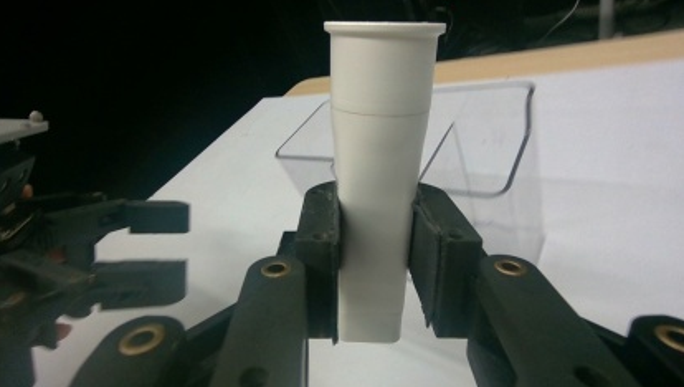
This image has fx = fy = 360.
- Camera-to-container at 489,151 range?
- It's about 19.8 cm away.
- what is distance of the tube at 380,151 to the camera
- Close to 7.9 cm.
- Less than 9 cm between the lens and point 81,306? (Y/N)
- N
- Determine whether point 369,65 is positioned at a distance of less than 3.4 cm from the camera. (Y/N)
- N
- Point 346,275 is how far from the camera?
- 9.7 cm from the camera.
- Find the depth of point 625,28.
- Looks like 139.5 cm.
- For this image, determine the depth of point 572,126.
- 27.4 cm from the camera.
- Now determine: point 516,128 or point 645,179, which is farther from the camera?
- Point 645,179 lies farther out.
